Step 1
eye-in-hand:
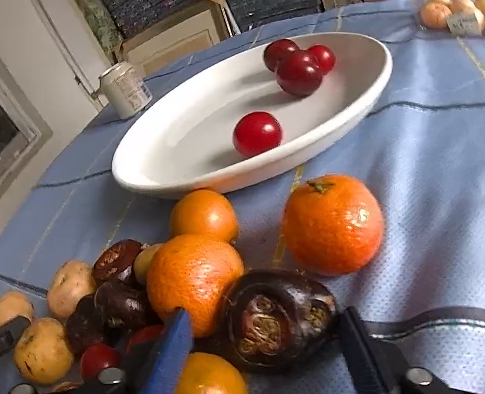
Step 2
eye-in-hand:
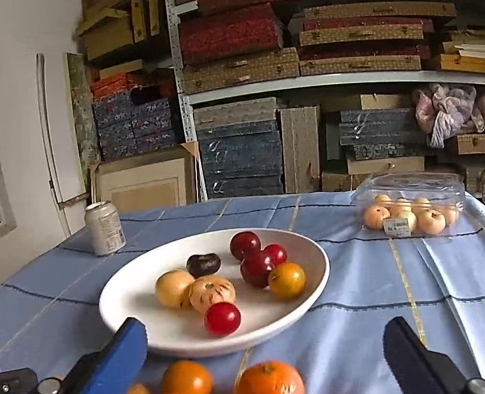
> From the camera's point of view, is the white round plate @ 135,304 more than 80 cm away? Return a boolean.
False
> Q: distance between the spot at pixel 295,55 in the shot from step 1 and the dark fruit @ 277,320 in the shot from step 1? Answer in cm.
22.1 cm.
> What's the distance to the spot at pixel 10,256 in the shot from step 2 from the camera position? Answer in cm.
114.4 cm.
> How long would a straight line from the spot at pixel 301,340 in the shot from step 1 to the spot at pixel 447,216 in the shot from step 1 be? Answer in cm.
9.5 cm.
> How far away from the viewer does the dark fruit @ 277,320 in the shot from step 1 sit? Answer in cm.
10.7 cm.
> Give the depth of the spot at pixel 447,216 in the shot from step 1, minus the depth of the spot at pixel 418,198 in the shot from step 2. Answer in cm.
-29.1 cm.
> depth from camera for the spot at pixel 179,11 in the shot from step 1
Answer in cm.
121.9 cm.
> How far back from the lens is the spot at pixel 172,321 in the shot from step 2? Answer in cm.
30.7 cm.
